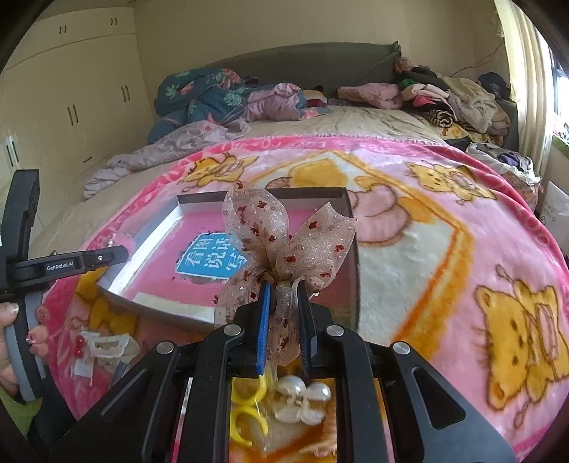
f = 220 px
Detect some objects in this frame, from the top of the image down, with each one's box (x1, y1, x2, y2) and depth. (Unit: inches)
pile of clothes: [147, 68, 330, 144], 42.3 in
blue floral blanket: [148, 68, 257, 144], 42.3 in
pink cardboard box: [99, 188, 360, 333], 11.0 in
yellow hair clip: [231, 374, 267, 406], 5.1 in
white pearl hair clip: [275, 376, 331, 426], 4.7 in

